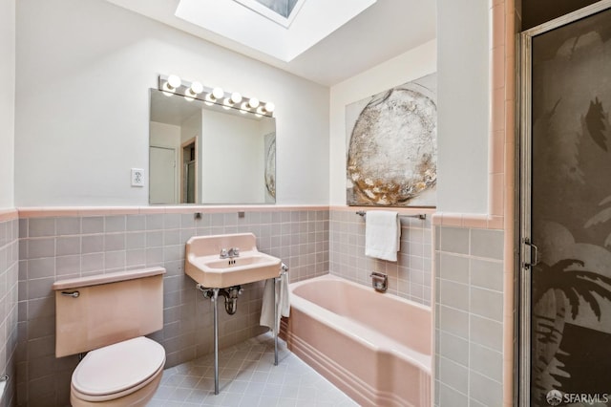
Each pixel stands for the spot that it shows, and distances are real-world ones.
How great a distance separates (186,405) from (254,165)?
174 centimetres

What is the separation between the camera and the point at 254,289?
7.61ft

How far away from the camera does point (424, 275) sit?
2.07 meters

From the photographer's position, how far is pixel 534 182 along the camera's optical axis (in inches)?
39.6

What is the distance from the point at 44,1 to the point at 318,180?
224cm

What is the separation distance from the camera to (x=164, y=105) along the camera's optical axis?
6.18 feet

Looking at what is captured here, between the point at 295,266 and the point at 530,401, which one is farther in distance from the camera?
the point at 295,266

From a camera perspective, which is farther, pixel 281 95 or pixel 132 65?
pixel 281 95

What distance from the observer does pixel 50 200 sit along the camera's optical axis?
4.98ft

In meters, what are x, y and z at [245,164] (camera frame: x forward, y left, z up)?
(2.29, 0.52, 0.34)

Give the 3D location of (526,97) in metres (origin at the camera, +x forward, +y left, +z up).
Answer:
(1.01, -0.84, 0.40)

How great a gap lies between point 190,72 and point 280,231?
147 centimetres

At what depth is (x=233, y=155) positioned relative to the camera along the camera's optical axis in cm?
224

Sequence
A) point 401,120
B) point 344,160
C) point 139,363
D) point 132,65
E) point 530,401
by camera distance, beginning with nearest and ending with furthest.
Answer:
point 530,401
point 139,363
point 132,65
point 401,120
point 344,160

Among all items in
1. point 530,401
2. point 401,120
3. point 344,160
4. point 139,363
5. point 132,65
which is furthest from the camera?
point 344,160

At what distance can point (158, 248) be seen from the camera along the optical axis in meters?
1.83

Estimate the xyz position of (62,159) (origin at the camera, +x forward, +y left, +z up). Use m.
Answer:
(1.55, 1.42, 0.26)

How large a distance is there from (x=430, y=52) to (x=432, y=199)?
1124 millimetres

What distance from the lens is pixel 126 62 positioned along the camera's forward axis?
1.72 metres

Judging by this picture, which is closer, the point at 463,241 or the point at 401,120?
the point at 463,241

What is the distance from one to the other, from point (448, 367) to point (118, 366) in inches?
61.4

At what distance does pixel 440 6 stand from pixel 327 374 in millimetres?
2180

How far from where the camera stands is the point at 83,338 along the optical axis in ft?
4.81
